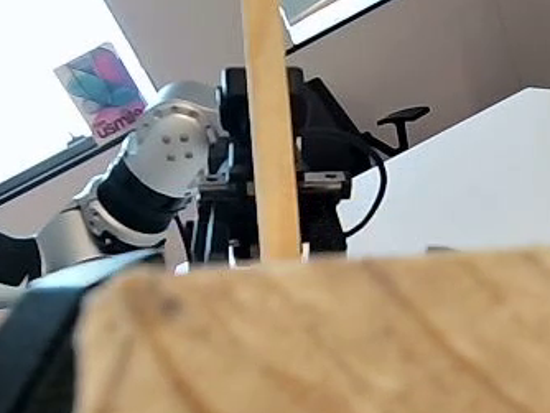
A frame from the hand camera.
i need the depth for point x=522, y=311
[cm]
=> 6.3
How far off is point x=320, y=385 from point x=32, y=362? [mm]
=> 38
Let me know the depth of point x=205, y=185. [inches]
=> 9.4
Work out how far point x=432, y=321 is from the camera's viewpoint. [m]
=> 0.062
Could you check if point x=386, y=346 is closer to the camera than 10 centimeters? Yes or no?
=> Yes.
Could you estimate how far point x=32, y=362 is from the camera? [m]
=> 0.064
